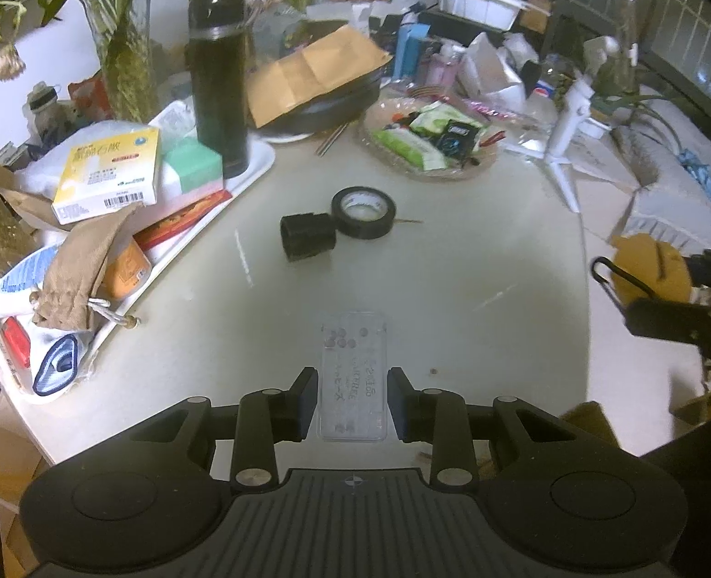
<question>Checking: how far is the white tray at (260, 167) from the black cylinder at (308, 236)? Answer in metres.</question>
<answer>0.155 metres</answer>
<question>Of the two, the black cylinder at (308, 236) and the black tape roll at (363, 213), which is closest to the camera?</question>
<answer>the black cylinder</answer>
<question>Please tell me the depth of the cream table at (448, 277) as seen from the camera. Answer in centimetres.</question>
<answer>34.5 centimetres</answer>
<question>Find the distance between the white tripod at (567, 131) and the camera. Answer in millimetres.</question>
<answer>450 millimetres</answer>
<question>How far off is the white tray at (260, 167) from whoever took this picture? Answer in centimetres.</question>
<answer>39.7 centimetres</answer>
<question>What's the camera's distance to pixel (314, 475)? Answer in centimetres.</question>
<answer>6.0 centimetres</answer>
